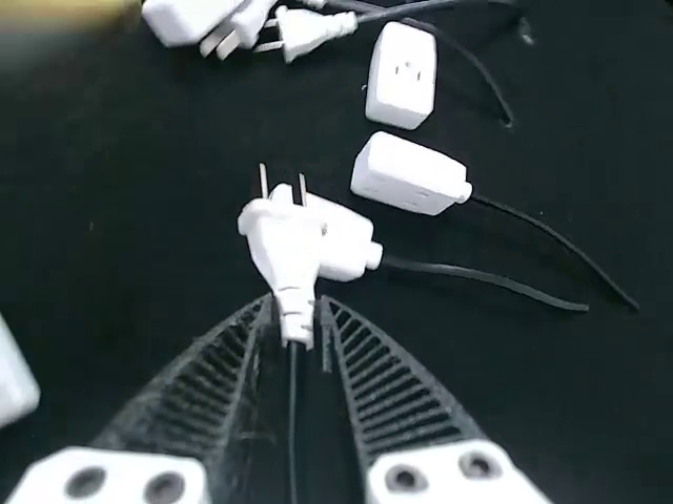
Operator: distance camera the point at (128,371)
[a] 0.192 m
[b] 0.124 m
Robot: [a] 0.192 m
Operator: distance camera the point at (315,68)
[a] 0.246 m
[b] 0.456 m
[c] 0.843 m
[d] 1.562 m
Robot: [a] 0.246 m
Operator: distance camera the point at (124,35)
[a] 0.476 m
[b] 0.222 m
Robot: [b] 0.222 m
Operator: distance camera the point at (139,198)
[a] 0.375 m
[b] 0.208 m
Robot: [b] 0.208 m
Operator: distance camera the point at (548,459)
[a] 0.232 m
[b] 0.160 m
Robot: [a] 0.232 m
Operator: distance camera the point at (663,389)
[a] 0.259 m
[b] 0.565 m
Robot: [a] 0.259 m
